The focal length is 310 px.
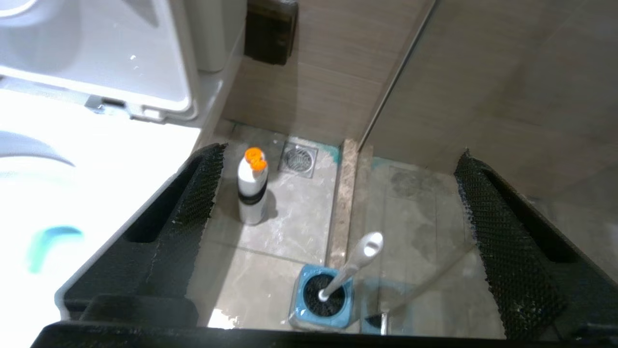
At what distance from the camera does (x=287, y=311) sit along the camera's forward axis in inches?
27.68

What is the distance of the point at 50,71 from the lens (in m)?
0.35

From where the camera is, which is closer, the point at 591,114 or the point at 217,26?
the point at 217,26

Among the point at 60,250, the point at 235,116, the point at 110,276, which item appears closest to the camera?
the point at 110,276

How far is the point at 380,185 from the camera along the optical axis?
2.921 feet

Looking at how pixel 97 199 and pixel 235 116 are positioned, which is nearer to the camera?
pixel 97 199

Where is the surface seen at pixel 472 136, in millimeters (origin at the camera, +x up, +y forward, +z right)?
(93, 769, 402)

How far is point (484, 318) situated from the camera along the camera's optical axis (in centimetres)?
75.9

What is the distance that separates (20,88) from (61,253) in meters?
0.26

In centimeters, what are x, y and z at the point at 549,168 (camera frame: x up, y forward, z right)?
(1.2, 82.4, 64.2)

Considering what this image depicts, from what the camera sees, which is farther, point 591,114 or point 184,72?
point 591,114

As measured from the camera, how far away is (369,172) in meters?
0.86

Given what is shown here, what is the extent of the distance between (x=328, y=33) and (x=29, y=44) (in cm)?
46.4

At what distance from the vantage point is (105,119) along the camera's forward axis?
0.39m

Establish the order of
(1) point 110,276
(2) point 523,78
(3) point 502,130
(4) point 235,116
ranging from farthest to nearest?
(4) point 235,116
(3) point 502,130
(2) point 523,78
(1) point 110,276

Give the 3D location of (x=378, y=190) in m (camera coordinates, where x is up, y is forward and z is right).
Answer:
(-0.047, 0.881, 0.192)

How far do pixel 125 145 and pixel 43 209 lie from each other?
0.718ft

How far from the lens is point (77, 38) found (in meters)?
0.31

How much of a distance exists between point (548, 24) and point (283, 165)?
65.5 cm

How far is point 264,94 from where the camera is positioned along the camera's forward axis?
0.79m

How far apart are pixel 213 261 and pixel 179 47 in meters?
0.56

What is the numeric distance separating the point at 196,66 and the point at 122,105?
115 millimetres

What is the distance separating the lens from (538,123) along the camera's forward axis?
0.71 metres
